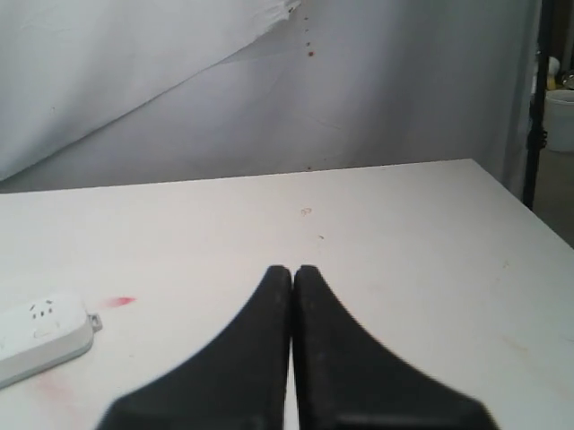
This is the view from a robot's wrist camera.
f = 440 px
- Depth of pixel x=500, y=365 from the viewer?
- ~34.1 cm
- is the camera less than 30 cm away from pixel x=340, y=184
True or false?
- False
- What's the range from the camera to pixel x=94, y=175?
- ~95.4 cm
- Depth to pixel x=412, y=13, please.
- ~84.3 cm
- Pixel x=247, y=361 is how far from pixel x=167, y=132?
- ~89.7 cm
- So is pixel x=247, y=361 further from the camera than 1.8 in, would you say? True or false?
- True
